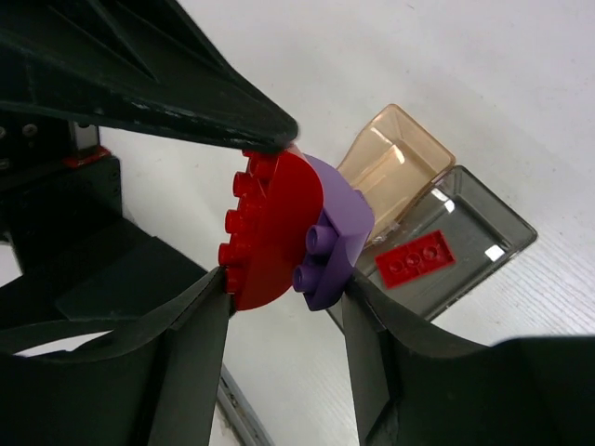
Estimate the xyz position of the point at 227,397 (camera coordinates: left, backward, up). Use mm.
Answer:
(77, -392, -184)

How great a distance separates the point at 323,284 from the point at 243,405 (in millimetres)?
323

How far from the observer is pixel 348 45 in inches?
16.71

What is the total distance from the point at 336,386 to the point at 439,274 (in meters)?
0.14

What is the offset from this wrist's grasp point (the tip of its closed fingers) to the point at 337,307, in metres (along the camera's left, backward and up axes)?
(-0.042, -0.214, -0.061)

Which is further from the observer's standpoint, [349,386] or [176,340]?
[349,386]

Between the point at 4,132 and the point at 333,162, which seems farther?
the point at 333,162

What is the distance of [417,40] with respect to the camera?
0.39 m

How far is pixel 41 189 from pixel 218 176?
0.32 meters

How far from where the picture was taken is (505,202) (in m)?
0.33

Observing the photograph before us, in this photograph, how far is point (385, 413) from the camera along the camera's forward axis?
2.76 inches

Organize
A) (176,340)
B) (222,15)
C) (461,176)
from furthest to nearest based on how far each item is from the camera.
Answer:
1. (222,15)
2. (461,176)
3. (176,340)

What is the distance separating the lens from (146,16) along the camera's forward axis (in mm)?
108

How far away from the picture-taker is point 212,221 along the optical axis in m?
0.45

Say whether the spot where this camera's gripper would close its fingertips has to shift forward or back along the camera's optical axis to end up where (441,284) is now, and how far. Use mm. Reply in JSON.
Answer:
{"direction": "forward", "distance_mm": 185}

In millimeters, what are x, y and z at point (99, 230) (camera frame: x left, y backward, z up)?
(96, -176, -2)

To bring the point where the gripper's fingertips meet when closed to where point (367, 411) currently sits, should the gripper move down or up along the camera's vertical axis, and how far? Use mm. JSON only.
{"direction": "down", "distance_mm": 26}

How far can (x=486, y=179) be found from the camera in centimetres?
33.8

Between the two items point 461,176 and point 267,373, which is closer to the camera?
point 461,176

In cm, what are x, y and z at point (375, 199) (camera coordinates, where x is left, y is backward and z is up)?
(-7.7, -37.4, 2.7)

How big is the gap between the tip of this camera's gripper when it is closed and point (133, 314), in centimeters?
6.6

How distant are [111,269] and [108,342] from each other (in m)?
0.10

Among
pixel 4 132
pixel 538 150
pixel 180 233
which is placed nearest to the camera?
pixel 4 132

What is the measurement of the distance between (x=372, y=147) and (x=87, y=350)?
345 millimetres

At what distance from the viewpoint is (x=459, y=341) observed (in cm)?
7.3

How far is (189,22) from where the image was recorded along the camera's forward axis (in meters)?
0.11

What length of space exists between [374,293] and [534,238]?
20.8 cm
